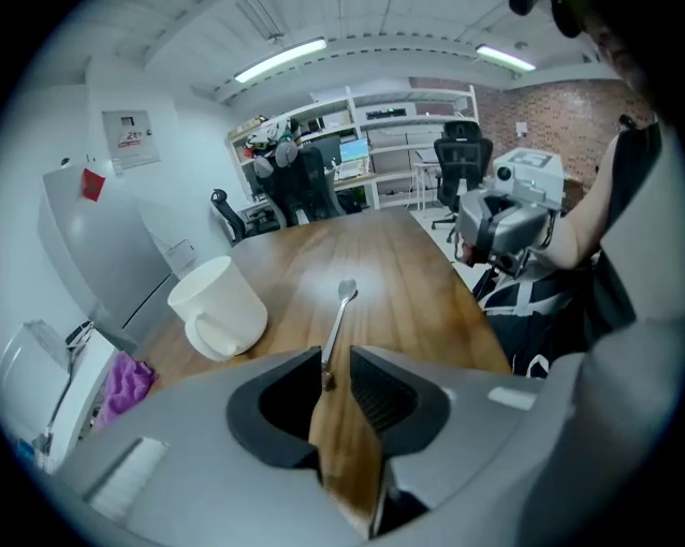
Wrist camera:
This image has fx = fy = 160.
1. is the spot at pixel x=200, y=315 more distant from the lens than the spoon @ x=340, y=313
nope
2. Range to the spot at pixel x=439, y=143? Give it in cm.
I'd estimate 110cm.
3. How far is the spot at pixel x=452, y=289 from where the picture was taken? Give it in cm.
17cm.
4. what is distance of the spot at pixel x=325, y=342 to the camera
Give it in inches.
That's 6in.
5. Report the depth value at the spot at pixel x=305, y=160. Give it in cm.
Around 87cm.
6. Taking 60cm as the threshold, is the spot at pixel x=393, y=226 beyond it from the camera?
nope
